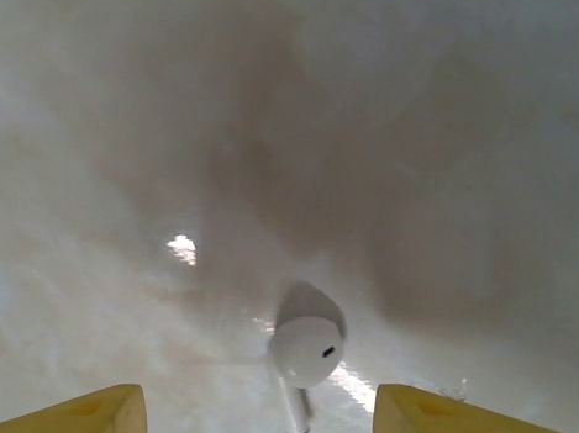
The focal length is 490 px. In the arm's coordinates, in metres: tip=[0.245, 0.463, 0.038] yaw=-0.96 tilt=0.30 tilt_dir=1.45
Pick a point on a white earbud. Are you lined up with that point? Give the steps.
White earbud: pixel (308, 346)
Where the gripper would land: (281, 351)
Error right in the picture: about 0.006 m
Error up in the picture: about 0.002 m
Picture right, in the arm's axes = (cos(yaw), sin(yaw)) = (cos(-0.96), sin(-0.96)) = (0.574, -0.819)
Picture up, in the arm's axes = (-sin(yaw), cos(yaw)) = (0.819, 0.574)
Move = error right * picture right + error up * picture up = 0.006 * (0.574, -0.819) + 0.002 * (0.819, 0.574) = (0.005, -0.004) m
Goal = tip + move = (0.245, 0.463) + (0.005, -0.004) = (0.250, 0.459) m
Length of the move = sqrt(0.005^2 + (-0.004)^2) = 0.006 m
Lined up (within 0.02 m)? 0.006 < 0.02, so yes
